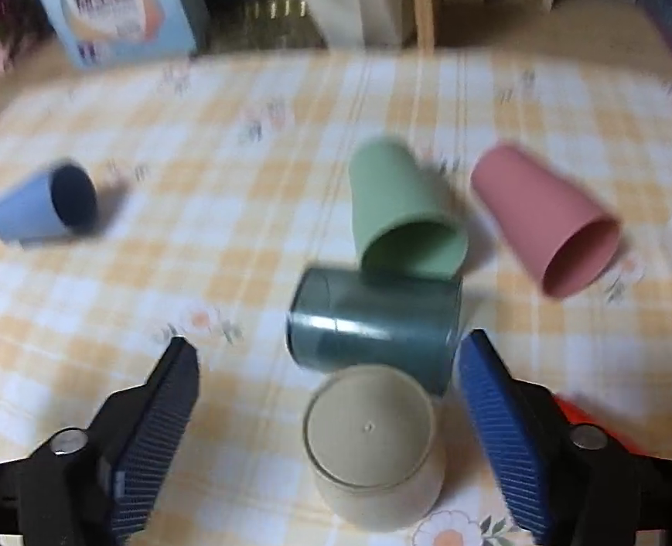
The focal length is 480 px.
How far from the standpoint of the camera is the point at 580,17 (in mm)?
566

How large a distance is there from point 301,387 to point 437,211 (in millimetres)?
139

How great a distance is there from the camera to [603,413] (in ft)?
0.842

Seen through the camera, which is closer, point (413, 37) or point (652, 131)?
point (652, 131)

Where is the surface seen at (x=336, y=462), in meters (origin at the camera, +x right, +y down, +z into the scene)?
(0.000, 0.073, 0.175)

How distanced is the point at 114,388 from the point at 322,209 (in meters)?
0.217

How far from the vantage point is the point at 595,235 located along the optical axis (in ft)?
0.979

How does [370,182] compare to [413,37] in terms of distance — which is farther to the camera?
[413,37]

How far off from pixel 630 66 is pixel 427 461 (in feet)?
1.872

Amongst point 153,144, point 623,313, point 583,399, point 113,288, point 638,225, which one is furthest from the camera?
point 153,144

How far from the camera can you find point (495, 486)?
0.807ft

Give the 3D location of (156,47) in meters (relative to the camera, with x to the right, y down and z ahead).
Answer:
(-0.287, -0.356, 0.666)

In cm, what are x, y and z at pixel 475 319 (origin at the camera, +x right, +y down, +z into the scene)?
(9.4, 3.2, 31.1)

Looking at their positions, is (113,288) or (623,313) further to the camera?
(113,288)

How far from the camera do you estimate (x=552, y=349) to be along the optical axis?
288 millimetres

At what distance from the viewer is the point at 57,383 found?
327mm

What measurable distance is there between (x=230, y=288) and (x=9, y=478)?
291 mm

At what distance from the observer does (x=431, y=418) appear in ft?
0.582

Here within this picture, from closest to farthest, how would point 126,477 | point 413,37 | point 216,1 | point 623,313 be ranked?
point 126,477 → point 623,313 → point 413,37 → point 216,1

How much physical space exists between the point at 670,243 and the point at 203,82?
20.95 inches

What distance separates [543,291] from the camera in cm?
30.6

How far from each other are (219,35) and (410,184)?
1.785 ft

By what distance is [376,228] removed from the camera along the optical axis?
0.932 ft
